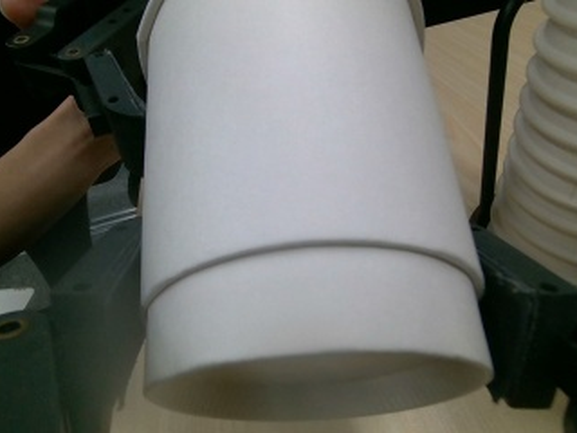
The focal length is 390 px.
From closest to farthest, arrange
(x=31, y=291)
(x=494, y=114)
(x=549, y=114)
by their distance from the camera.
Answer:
1. (x=549, y=114)
2. (x=494, y=114)
3. (x=31, y=291)

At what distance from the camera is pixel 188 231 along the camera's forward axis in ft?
0.180

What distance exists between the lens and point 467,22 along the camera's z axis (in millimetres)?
484

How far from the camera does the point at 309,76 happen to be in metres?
0.061

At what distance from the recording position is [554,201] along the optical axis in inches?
6.23

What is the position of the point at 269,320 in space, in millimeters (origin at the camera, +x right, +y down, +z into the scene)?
(-2, 12, 46)

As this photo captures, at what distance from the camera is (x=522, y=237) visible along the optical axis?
0.597ft

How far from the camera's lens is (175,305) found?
5.3 centimetres

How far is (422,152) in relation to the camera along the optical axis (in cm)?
6.4

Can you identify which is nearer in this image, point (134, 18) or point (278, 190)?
point (278, 190)

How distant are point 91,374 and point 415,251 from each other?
0.052m

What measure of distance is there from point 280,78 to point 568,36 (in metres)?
0.125

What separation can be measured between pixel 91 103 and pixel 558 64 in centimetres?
16.0

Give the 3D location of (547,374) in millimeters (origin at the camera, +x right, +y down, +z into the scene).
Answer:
(42, 26, 67)

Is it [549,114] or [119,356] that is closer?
[119,356]

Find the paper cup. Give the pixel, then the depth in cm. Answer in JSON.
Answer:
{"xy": [291, 163], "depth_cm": 5.5}

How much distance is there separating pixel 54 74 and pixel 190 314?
0.432 feet

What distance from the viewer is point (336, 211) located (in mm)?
52
